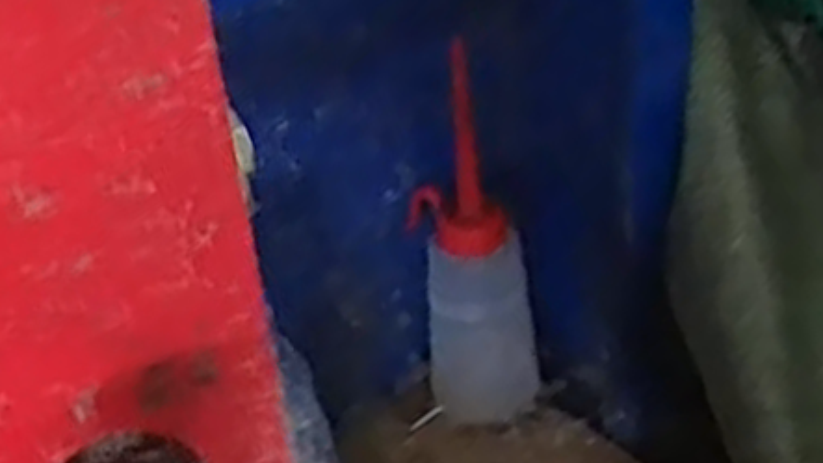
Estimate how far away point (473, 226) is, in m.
0.605
